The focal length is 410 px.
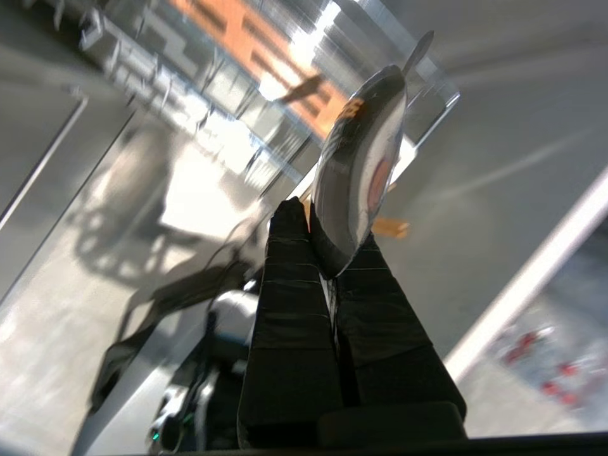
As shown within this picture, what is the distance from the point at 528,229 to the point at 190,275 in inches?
34.60

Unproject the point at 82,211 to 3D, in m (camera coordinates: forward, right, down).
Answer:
(0.948, -0.528, -0.040)

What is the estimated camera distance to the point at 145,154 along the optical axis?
91.6cm

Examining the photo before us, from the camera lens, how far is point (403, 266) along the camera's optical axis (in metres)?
0.372

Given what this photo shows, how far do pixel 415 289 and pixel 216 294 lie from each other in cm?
54.8

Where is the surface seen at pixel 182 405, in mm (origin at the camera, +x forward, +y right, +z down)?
(862, -264, 381)

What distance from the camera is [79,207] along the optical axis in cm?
94.4

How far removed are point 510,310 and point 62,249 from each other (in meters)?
0.998

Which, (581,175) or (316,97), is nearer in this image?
(581,175)

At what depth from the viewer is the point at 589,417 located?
1.085m

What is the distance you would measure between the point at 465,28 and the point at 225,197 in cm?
63.1

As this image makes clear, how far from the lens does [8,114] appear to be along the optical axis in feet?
1.182

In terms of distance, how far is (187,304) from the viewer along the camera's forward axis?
80.9 cm

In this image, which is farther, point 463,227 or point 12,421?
point 12,421

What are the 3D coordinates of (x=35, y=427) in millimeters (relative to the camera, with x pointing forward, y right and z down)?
(1034, -709, 528)

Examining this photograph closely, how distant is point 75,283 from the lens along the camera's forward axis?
0.985m

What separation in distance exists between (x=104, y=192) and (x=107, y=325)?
34.6 cm

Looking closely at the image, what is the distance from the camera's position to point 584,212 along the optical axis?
26.9 cm

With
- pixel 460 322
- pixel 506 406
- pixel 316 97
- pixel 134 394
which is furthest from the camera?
pixel 506 406

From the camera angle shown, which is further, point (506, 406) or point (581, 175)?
point (506, 406)

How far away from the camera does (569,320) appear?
3.644 ft

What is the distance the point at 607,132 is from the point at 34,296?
113.0 cm

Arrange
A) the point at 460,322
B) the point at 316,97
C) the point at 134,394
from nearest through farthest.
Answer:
the point at 460,322 < the point at 316,97 < the point at 134,394
